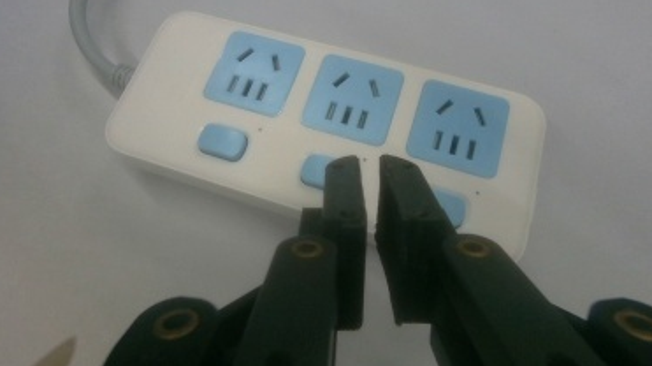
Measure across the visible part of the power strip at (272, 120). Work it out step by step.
Actual size ≈ 16.3 cm
Edges: (129, 86), (534, 184)
Size in pixels = √((534 − 129)² + (184 − 86)²) = 417 px
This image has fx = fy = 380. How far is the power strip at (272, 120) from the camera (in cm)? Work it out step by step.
Depth = focal length × actual size ÷ size in pixels = 380 × 16.3 ÷ 417 = 14.9 cm
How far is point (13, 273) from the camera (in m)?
0.16
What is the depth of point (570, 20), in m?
0.20
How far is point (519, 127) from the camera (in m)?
0.14
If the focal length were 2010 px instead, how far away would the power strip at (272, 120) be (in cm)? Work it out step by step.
Depth = focal length × actual size ÷ size in pixels = 2010 × 16.3 ÷ 417 = 78.6 cm
